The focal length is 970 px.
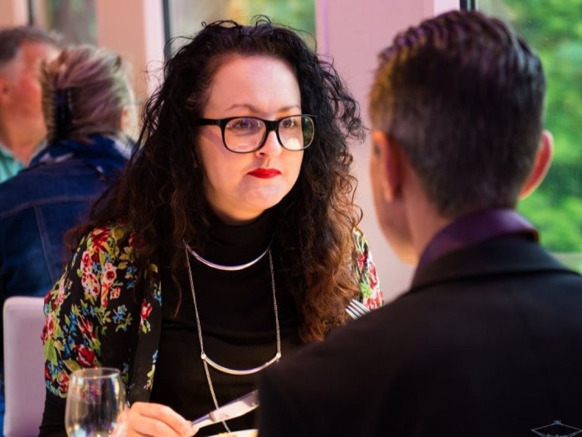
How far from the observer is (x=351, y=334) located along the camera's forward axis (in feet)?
2.74

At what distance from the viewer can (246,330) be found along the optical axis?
1.97 metres

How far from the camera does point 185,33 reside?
415 cm

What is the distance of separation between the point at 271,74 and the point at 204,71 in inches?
5.4

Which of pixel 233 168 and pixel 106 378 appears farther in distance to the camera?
pixel 233 168

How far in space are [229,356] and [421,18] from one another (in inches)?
40.0

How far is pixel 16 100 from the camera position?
4594 mm

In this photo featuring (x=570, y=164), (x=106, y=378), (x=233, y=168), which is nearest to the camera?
(x=106, y=378)

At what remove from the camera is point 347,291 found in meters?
2.05

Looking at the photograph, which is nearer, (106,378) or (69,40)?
(106,378)

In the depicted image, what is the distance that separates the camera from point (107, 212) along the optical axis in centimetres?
202

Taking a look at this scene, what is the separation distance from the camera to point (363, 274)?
2161 millimetres

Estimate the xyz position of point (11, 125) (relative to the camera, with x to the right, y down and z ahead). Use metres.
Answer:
(-1.34, -0.44, 4.68)

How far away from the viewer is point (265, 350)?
196 cm

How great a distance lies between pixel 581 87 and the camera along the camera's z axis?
2.18 metres

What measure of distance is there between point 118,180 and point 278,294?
1.38 feet

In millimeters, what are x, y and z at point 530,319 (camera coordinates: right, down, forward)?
(203, 85, 810)

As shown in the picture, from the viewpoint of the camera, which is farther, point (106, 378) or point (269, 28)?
point (269, 28)

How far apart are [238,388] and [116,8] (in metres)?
2.83

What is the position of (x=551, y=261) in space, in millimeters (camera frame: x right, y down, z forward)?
(236, 39, 866)

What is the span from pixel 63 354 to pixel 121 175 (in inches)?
15.7

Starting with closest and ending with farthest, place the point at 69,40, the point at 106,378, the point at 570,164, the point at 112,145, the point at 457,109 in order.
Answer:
the point at 457,109, the point at 106,378, the point at 570,164, the point at 112,145, the point at 69,40

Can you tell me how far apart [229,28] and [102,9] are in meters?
2.66
